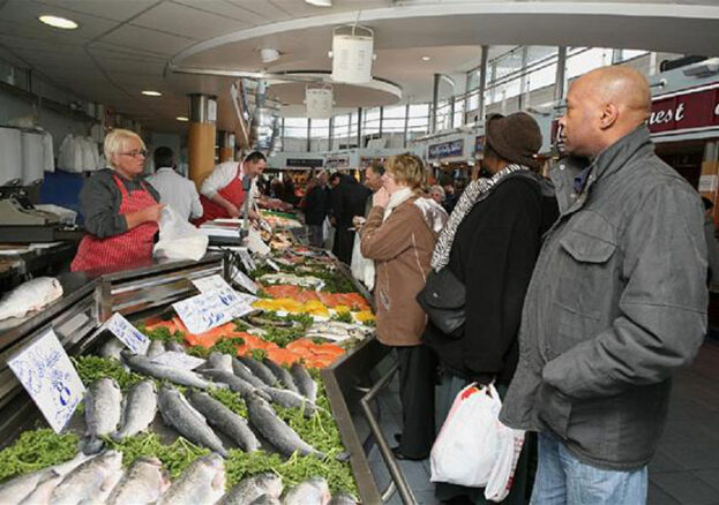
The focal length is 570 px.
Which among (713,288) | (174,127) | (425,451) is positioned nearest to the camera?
(425,451)

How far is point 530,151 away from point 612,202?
4.06ft

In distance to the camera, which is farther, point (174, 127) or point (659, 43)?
point (174, 127)

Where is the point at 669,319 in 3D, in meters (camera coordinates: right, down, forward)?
(0.83, 0.18, 1.53)

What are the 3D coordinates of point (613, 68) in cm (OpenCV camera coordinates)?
(80, -58, 180)

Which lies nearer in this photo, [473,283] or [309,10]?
[473,283]

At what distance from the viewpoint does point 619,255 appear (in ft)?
5.58

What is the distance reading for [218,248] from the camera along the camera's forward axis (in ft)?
15.4

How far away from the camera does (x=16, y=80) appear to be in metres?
8.23

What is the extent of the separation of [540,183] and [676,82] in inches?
288

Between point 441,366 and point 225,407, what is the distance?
178cm

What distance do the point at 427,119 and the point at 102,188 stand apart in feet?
94.6

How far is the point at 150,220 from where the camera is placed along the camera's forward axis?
140 inches

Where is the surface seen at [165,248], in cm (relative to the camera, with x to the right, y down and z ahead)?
(-130, -3, 385)

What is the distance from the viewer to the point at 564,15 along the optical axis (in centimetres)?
478

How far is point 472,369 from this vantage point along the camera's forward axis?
285 cm

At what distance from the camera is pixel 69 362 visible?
2.16m

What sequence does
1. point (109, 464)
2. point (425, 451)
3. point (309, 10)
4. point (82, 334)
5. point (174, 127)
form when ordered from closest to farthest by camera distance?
point (109, 464), point (82, 334), point (425, 451), point (309, 10), point (174, 127)

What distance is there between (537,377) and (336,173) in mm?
10457

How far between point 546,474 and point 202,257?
2.80 m

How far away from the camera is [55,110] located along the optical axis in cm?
1015

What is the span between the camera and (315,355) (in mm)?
3232

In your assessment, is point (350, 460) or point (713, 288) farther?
point (713, 288)
